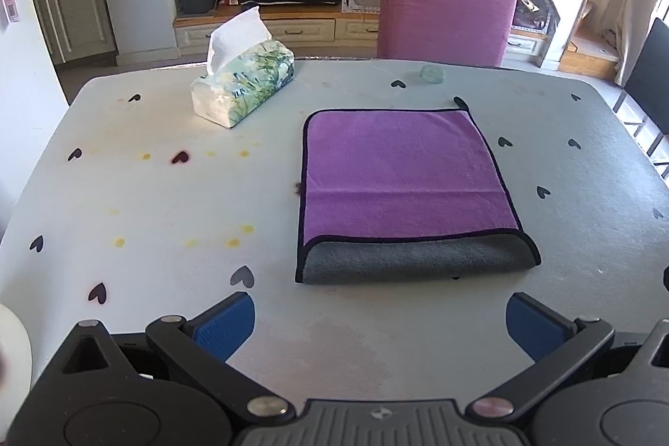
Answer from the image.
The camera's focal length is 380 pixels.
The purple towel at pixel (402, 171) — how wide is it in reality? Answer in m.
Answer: Maybe 0.293 meters.
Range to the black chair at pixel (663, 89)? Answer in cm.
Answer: The black chair at pixel (663, 89) sits about 140.5 centimeters away.
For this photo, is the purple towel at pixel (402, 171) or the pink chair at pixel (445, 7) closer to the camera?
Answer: The closer one is the purple towel.
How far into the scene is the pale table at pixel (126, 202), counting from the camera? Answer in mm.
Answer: 439 millimeters.
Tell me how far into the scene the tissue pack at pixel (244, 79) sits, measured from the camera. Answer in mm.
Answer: I'd say 532 millimeters.
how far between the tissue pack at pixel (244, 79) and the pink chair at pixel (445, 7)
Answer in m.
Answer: 1.590 meters or so.
